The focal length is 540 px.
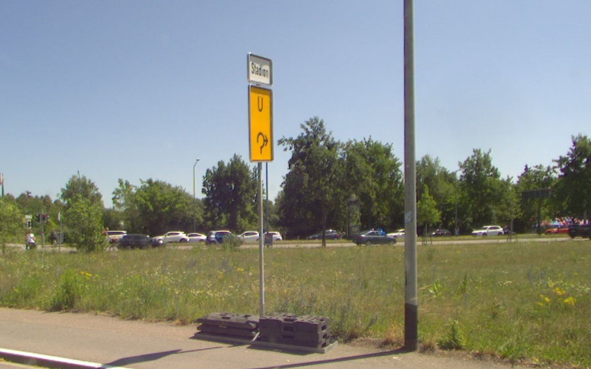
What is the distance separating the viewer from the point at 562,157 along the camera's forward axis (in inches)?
2359

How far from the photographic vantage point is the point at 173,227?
72794mm

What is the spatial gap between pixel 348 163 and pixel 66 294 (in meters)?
39.0

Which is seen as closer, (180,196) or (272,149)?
(272,149)

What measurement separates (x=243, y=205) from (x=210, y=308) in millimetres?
63934

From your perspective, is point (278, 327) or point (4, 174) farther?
point (4, 174)

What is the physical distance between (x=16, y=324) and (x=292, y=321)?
4579 mm

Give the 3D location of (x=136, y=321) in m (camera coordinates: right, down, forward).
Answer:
(-2.51, 2.07, 8.23)

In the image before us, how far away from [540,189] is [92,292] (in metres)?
84.4

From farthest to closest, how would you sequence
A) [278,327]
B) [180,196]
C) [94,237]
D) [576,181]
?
[180,196]
[576,181]
[94,237]
[278,327]

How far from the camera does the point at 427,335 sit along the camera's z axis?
6.77 metres

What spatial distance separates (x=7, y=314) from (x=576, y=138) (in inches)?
2415

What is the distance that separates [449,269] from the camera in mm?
20016

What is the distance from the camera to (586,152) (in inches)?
2273

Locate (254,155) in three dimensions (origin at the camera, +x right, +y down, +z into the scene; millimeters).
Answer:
(-532, -342, 6888)

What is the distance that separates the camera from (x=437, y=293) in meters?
11.2

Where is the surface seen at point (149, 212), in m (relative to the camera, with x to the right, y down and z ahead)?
(-18.36, 3.29, 66.69)

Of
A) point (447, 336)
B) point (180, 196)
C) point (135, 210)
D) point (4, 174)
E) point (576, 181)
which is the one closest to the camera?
point (447, 336)

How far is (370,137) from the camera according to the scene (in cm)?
7646

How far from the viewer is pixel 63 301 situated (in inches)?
369

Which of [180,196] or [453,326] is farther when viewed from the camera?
[180,196]

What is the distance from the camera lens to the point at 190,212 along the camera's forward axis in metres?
72.2

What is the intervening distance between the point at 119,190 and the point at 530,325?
66.1 metres
